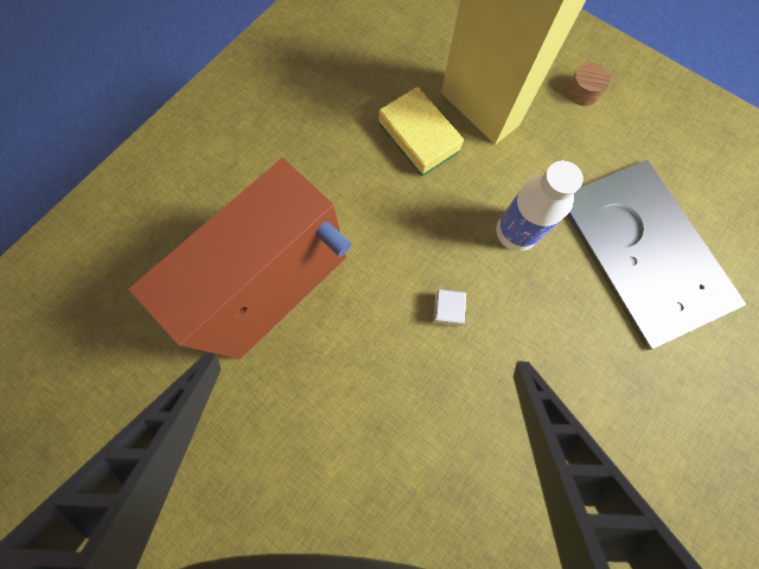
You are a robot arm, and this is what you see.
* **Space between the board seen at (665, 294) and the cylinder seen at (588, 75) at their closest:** 93 millimeters
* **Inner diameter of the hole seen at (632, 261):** 10 millimeters
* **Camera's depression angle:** 75 deg
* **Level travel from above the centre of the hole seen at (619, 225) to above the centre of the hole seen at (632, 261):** 42 millimeters
